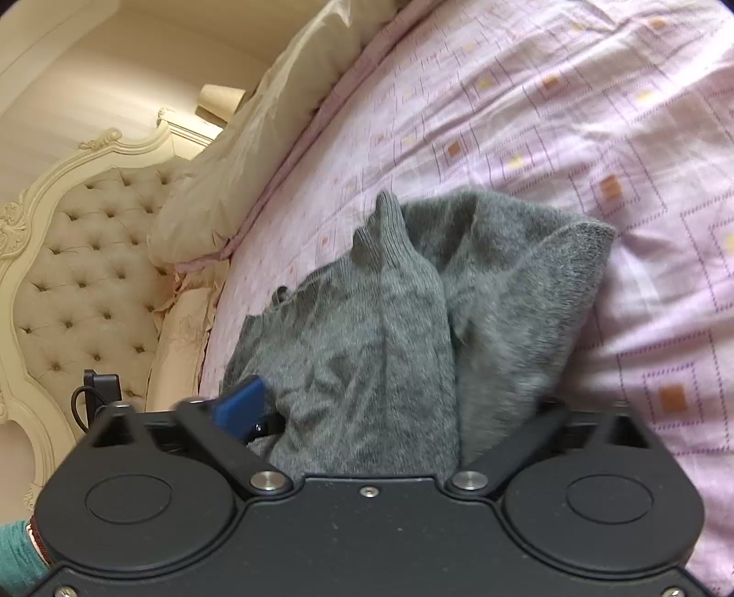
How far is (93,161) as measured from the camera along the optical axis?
1.041 meters

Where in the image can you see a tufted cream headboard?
(78, 285)

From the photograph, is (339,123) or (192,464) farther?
(339,123)

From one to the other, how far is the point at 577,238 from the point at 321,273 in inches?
8.42

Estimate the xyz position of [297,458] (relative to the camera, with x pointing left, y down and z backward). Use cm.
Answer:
(4.8, 10.1, -20.2)

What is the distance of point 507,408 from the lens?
94 millimetres

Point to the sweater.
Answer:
(381, 331)

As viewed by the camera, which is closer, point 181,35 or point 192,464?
point 192,464

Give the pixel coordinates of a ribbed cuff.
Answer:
[390, 221]

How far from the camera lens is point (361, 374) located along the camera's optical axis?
0.181 metres

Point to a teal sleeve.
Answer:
[19, 556]

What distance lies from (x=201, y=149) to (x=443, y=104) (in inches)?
63.57

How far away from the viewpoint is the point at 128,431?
6.8 centimetres

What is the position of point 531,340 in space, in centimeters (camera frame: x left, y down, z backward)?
(-4.7, 1.1, -9.4)

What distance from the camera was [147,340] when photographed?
101.8cm

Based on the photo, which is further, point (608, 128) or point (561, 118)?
point (561, 118)

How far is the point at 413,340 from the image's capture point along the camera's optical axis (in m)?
0.128

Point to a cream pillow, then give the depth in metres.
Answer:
(257, 152), 0.580 metres

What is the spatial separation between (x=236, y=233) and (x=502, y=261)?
0.774 meters

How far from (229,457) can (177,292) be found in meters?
1.122

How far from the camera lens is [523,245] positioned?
0.131 meters

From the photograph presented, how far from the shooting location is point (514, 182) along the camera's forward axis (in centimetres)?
15.6
